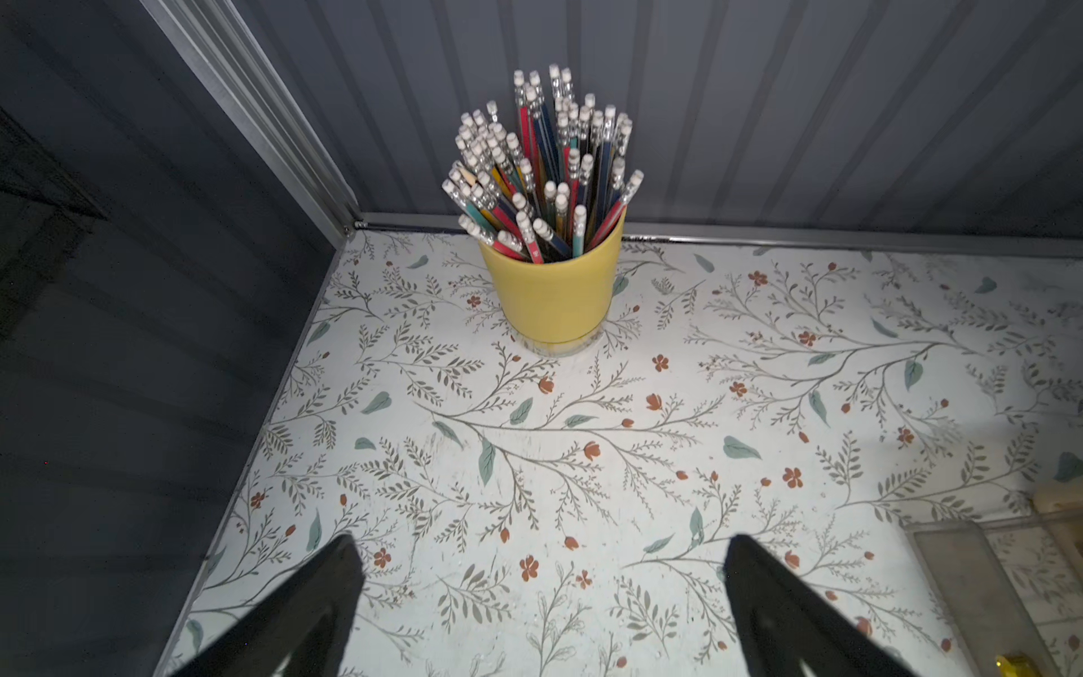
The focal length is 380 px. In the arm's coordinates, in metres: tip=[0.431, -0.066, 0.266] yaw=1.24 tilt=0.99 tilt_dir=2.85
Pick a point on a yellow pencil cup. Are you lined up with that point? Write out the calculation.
Yellow pencil cup: pixel (554, 297)
Spot straight below the gripper: (561, 565)
Gap right in the picture ≈ 0.003 m
Gap up in the picture ≈ 0.160 m
Picture right, in the arm's axes = (cos(yaw), sin(yaw)) = (cos(1.24), sin(1.24)) = (0.325, 0.946)
Picture up, in the arm's axes = (-sin(yaw), cos(yaw)) = (-0.946, 0.325)
Move = gap right * picture right + gap up * picture up = 0.003 * (0.325, 0.946) + 0.160 * (-0.946, 0.325) = (-0.150, 0.055) m
New position = tip + move = (0.431, -0.066) + (-0.150, 0.055) = (0.281, -0.011) m
Distance to move = sqrt((-0.150)^2 + 0.055^2) = 0.160 m
Lined up (within 0.02 m)? 0.160 >= 0.02, so no
